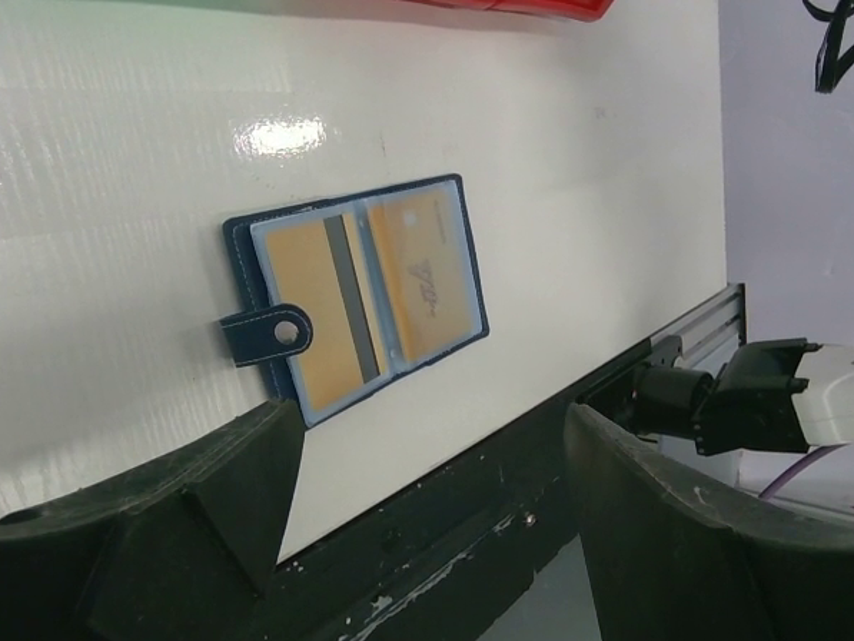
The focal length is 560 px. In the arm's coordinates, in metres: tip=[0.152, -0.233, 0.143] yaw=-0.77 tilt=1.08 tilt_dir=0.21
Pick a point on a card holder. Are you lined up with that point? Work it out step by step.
Card holder: at (366, 278)
Where the gripper would land if it went straight down: (218, 369)
Gap right in the picture ≈ 0.073 m
Gap up in the picture ≈ 0.043 m
Picture right, in the arm's axes = (cos(yaw), sin(yaw)) = (cos(-0.77), sin(-0.77)) = (0.718, -0.696)
Picture up, in the arm's axes = (-sin(yaw), cos(yaw)) = (0.696, 0.718)
Move = gap right · picture right + gap up · picture up = 0.073 · (0.718, -0.696) + 0.043 · (0.696, 0.718) = (0.082, -0.020) m
New position = tip + move = (0.152, -0.233) + (0.082, -0.020) = (0.234, -0.253) m
Length of the move = √(0.082² + (-0.020)²) = 0.084 m
Lined up (within 0.02 m)? 0.084 ≥ 0.02, so no
